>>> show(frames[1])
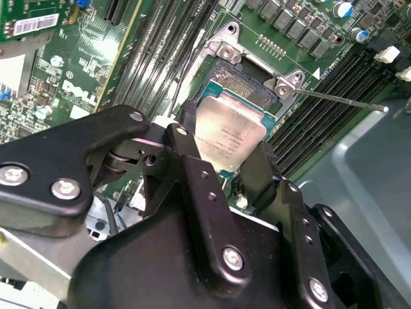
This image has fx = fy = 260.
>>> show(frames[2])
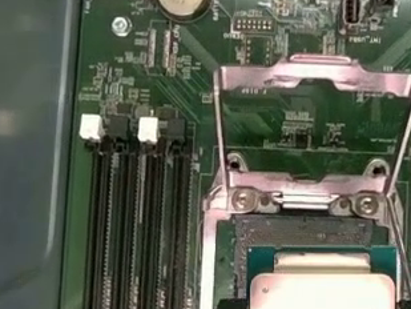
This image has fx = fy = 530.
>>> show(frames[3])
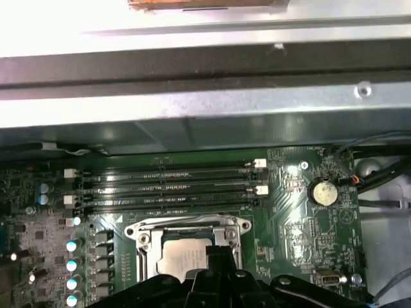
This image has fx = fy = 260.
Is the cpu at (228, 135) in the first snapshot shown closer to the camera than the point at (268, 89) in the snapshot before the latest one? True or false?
True
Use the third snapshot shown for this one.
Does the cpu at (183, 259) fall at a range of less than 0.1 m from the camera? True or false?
False
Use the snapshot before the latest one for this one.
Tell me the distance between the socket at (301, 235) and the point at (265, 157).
0.032 m
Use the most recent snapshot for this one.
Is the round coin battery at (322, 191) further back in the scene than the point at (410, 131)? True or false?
True
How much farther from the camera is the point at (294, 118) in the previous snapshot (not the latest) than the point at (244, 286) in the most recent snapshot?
0.101 m
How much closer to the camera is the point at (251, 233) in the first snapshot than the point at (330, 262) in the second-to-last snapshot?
0.075 m
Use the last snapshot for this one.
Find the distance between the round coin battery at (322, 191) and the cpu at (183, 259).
0.124 m
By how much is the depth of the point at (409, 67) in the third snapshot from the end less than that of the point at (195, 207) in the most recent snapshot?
0.053 m
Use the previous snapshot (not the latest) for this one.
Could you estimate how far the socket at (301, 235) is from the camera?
0.198 m
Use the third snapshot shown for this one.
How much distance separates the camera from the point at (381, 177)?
0.220 m
